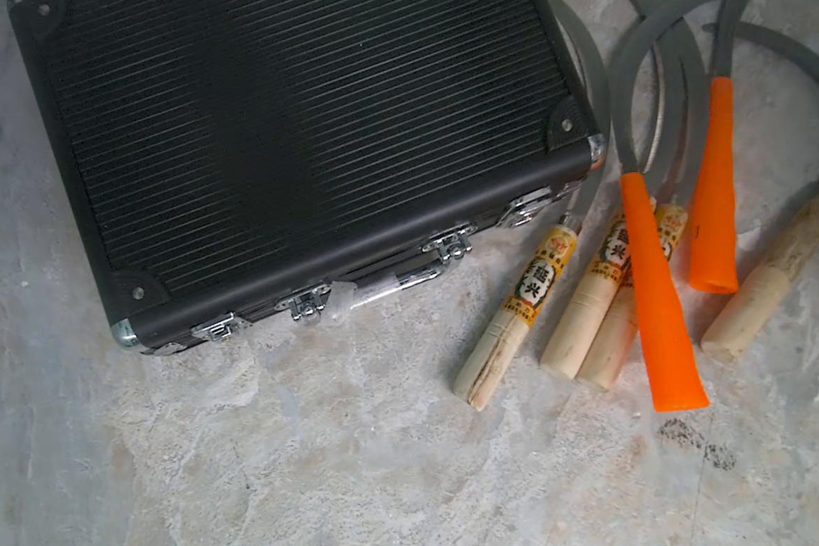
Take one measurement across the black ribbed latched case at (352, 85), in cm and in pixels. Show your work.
Actual size ≈ 29.2 cm
Opposite edges: (63, 179), (554, 20)
Apparent size = √((554 - 63)² + (179 - 20)²) = 516 px
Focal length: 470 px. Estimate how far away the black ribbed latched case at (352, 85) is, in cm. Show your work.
Depth = focal length · actual size / apparent size = 470 · 29.2 / 516 = 26.6 cm
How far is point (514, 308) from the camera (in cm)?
30.4
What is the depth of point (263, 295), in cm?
26.5
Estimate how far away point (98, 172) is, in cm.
26.1
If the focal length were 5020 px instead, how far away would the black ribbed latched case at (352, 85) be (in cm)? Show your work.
Depth = focal length · actual size / apparent size = 5020 · 29.2 / 516 = 284.1 cm
